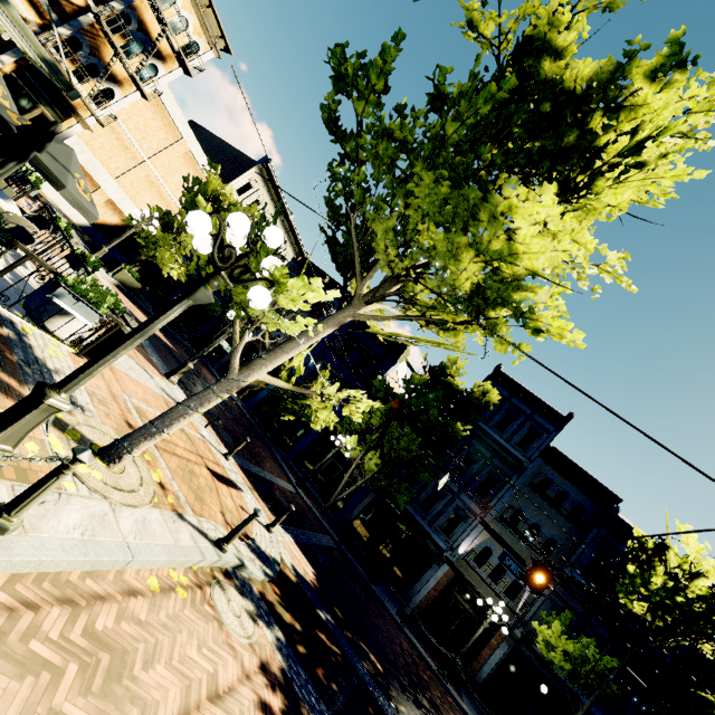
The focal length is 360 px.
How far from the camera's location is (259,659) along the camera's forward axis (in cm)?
504

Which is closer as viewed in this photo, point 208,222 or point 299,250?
point 208,222

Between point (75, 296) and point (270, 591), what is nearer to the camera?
point (75, 296)

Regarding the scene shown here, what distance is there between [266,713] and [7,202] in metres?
10.4

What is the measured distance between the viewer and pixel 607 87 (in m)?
4.48

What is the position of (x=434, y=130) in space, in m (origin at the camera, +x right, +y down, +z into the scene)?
(0.81, -2.42, 3.80)

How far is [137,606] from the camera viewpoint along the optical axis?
389 centimetres

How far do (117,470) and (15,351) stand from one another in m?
2.35

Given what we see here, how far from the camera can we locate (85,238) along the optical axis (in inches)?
797

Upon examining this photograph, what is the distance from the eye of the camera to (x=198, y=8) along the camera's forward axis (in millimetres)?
17703

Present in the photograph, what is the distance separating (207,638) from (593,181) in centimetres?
746

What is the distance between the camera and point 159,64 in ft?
59.3

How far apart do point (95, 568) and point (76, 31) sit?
22422mm

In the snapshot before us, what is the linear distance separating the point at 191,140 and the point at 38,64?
1926cm

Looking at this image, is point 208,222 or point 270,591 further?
point 270,591

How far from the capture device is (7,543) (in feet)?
9.78

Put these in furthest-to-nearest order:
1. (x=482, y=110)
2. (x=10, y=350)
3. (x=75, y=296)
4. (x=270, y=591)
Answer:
(x=270, y=591) > (x=75, y=296) > (x=10, y=350) > (x=482, y=110)

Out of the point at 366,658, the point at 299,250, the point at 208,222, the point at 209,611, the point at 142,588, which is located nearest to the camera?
the point at 208,222

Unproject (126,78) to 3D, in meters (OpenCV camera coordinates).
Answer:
(-11.36, -13.73, 17.61)

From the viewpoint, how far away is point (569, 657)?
1328 centimetres

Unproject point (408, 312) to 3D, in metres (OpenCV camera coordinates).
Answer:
(0.99, -0.88, 6.96)

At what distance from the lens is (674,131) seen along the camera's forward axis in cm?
356

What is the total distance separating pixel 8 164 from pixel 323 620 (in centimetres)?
1043
